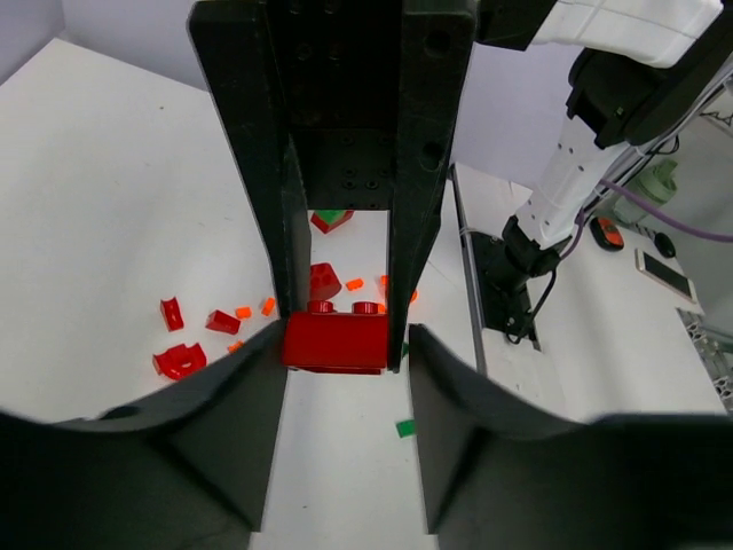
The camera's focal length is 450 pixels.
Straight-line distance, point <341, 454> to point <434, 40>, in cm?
43.2 cm
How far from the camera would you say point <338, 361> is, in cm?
13.8 cm
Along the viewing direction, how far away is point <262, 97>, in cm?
13.7 cm
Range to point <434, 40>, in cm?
12.4 cm
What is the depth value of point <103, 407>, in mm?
412 mm
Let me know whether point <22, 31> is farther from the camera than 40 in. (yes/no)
no
